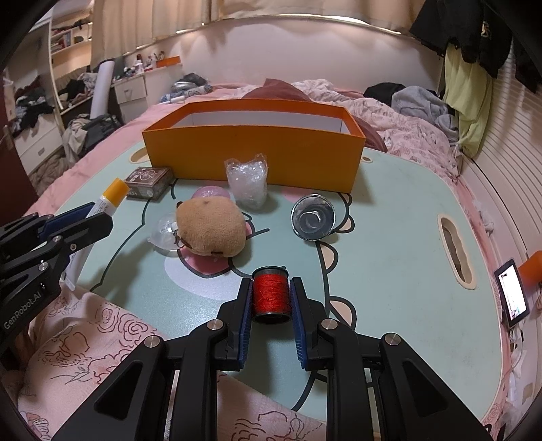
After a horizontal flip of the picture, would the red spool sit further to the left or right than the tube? left
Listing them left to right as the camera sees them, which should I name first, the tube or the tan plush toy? the tube
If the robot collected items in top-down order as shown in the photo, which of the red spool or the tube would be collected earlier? the tube
